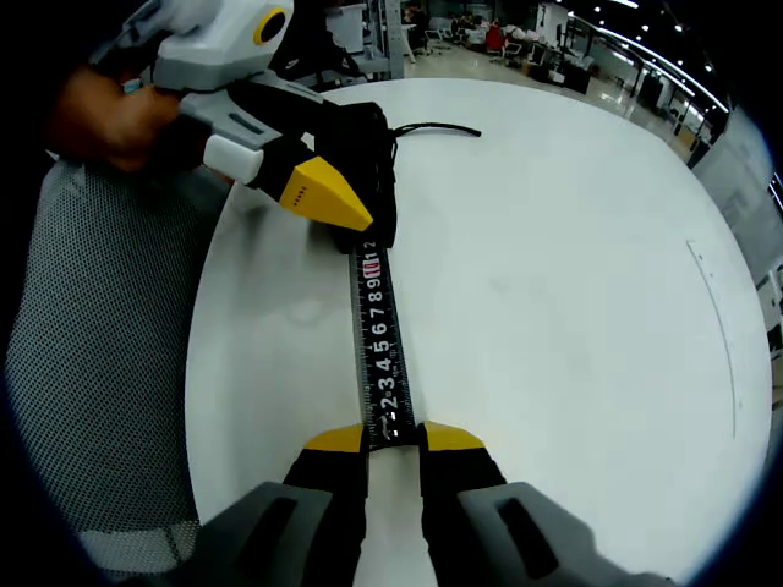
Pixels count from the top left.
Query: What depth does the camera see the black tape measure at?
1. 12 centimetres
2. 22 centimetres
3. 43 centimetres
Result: 1
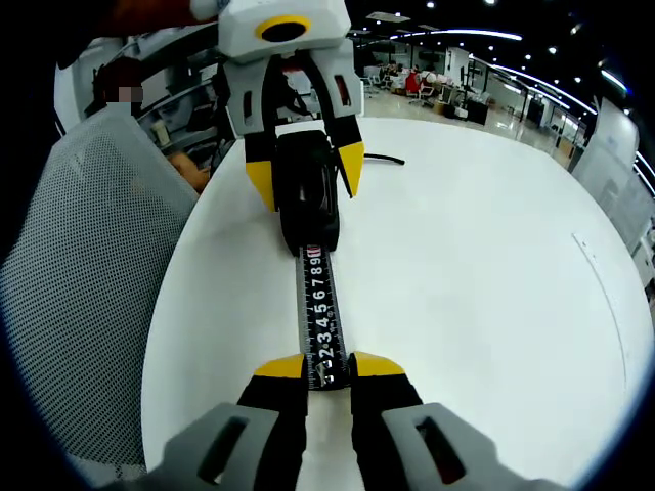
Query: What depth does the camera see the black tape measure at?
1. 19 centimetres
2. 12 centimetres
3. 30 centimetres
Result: 2
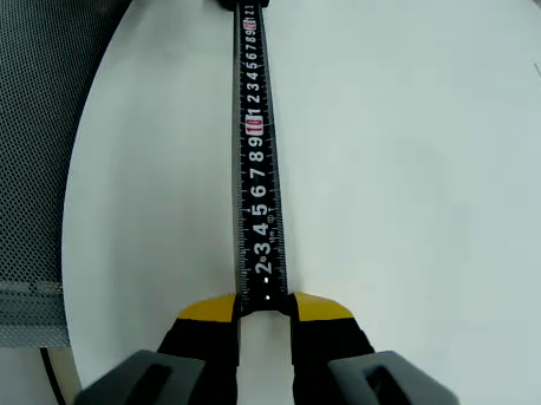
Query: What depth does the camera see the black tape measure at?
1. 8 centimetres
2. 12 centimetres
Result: 2
